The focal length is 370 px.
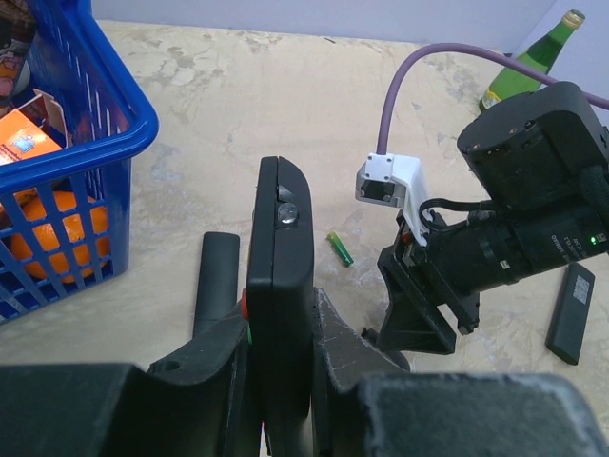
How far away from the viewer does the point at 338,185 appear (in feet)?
1.589

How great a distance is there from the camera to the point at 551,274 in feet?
1.687

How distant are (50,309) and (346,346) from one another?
1.089 feet

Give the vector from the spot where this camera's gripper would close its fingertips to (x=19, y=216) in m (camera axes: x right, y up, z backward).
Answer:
(-0.148, 0.032, -0.049)

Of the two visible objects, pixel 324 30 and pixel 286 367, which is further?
pixel 324 30

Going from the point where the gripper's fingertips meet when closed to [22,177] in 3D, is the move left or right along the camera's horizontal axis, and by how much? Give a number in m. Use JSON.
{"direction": "left", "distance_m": 0.118}

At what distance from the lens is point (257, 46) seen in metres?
0.586

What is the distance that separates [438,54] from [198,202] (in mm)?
593

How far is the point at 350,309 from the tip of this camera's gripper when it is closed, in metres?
0.263

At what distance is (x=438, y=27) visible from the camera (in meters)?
0.724

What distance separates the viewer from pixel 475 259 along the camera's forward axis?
0.885ft

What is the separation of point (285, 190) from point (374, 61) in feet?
2.139

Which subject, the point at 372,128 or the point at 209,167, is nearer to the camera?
the point at 209,167

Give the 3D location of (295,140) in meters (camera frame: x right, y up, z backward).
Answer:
(-0.021, 0.124, -0.504)

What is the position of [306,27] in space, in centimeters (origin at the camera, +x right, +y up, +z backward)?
(-0.6, 35.1, -63.3)

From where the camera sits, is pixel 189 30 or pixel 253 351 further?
pixel 189 30

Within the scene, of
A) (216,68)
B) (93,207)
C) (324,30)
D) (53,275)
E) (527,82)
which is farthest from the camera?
(324,30)

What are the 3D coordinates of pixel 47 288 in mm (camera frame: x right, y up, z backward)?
(-206, -44, -287)

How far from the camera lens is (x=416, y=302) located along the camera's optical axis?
285 millimetres

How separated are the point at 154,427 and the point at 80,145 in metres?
0.175

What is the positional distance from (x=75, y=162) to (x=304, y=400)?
15.1 cm

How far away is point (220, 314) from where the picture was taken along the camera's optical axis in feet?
1.130

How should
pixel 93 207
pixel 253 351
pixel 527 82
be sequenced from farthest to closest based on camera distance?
1. pixel 527 82
2. pixel 93 207
3. pixel 253 351

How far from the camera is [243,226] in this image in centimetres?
41.3

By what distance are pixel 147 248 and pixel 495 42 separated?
84.0cm

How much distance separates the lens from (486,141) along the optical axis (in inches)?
8.72

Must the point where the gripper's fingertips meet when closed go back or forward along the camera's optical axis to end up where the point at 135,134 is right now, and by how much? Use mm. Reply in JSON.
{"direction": "forward", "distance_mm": 37}
